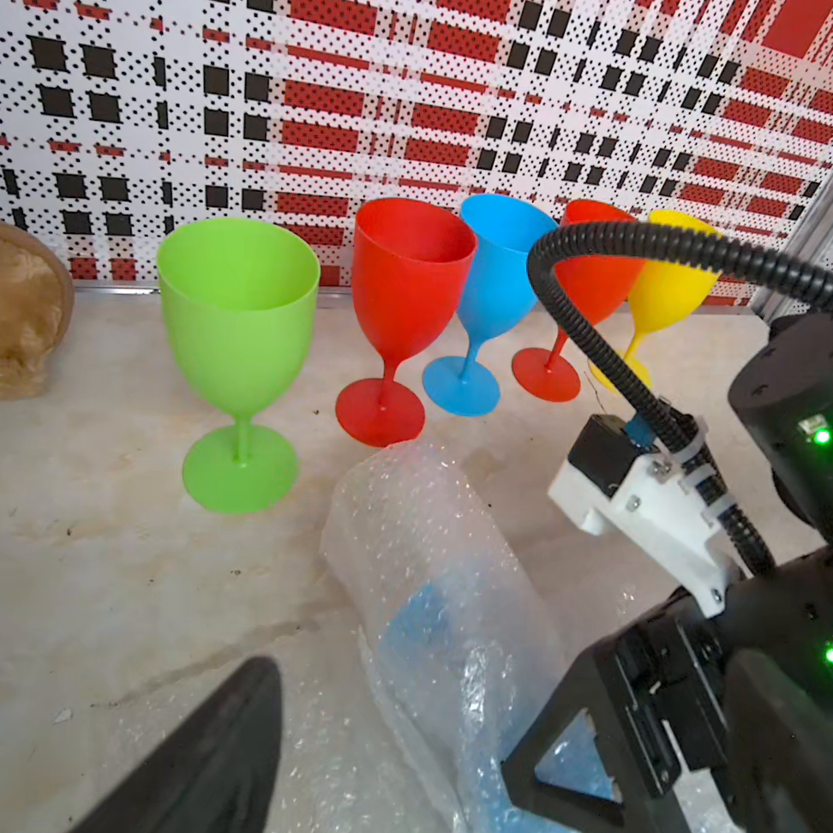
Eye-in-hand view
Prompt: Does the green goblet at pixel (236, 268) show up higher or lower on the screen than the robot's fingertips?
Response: In the photo, the green goblet at pixel (236, 268) appears higher than the robot's fingertips.

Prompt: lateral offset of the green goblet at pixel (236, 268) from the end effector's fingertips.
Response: Roughly 15.9 centimetres left for the green goblet at pixel (236, 268).

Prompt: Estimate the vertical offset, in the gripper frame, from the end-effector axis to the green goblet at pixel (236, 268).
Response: The up/down move of the end effector in its own frame that lines it up with the green goblet at pixel (236, 268) is 2.5 centimetres down.

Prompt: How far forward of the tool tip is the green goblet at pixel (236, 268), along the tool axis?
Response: 27.2 centimetres.

